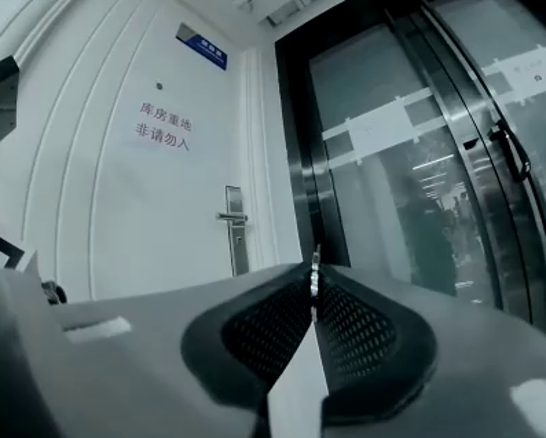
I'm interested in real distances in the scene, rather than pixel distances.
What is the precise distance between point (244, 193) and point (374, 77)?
947 millimetres

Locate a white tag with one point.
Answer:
[297, 408]

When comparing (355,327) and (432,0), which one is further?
(432,0)

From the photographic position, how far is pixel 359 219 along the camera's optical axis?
965 mm

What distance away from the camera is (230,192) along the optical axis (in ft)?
2.67

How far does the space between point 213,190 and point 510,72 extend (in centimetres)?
145.0

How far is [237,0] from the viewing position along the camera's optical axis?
889mm

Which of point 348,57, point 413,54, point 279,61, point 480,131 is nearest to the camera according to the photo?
point 480,131

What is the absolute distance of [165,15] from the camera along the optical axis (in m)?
0.60

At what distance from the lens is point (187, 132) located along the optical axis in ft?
2.30

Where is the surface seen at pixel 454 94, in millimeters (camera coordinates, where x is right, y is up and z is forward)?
(826, 539, 597)

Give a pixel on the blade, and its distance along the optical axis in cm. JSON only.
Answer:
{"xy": [315, 270], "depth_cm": 10.9}

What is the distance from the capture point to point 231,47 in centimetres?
90.7

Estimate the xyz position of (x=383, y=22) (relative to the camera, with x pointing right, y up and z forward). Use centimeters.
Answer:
(64.8, 122.6, 80.2)

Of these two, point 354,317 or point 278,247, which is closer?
point 354,317

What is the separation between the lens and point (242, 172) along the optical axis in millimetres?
878

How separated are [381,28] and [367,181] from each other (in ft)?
3.38

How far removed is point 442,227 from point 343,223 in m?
0.47

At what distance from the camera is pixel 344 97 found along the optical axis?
1004 millimetres
